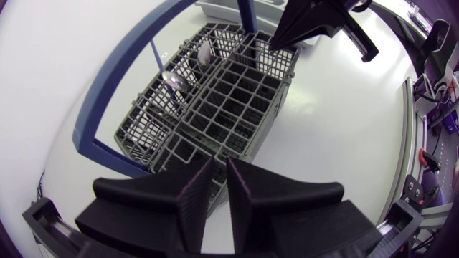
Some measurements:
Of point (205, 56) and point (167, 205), point (205, 56) is lower.
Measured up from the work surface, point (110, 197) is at 21.9 centimeters.
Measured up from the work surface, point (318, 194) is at 20.9 centimeters.
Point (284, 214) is 20.8 centimeters above the work surface.
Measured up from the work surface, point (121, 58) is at 21.6 centimeters.
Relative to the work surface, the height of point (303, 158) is 0.0 centimeters.
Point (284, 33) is 14.8 centimeters above the work surface.
